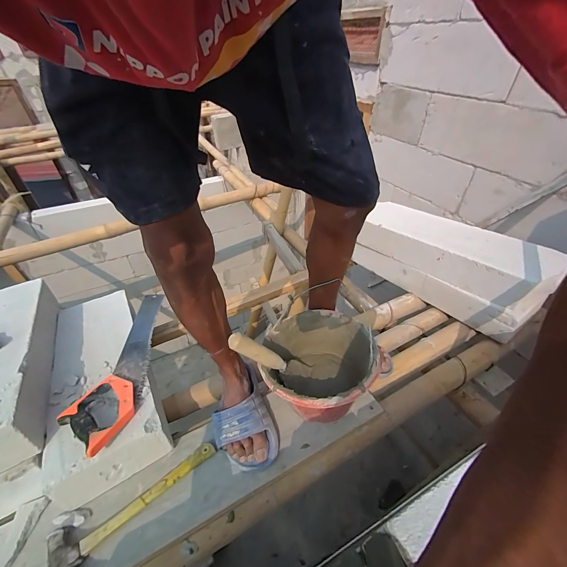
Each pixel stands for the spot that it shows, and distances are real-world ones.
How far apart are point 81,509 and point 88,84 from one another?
66.7cm

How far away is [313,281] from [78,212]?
6.133ft

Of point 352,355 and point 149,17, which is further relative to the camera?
point 352,355

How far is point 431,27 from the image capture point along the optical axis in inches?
40.60

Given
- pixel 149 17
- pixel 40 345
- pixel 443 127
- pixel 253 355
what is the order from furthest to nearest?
pixel 443 127 > pixel 40 345 > pixel 253 355 > pixel 149 17

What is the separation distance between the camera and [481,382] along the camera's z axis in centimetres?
76.6

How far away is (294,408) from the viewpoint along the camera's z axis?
0.596m

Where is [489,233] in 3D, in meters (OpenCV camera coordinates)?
(0.619, -0.149, 0.843)

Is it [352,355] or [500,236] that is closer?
[352,355]

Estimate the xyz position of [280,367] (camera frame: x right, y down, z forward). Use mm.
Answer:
(-6, 171, 573)

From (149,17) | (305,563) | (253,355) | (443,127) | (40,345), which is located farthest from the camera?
(305,563)

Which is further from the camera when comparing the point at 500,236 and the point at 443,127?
the point at 443,127

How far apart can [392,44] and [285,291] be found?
1.118 meters

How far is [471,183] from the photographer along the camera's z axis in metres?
1.068

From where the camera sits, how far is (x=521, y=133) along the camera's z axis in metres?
0.892

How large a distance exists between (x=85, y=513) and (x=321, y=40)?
0.840 meters

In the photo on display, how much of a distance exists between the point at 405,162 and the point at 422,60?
37.0 centimetres

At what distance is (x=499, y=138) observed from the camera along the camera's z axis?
954mm

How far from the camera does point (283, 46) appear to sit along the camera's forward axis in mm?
327

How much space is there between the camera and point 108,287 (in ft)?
6.707

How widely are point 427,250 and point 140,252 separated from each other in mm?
1928

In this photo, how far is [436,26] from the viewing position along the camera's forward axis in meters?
1.015

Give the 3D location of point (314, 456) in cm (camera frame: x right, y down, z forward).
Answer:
(6.2, 34.6, 56.4)
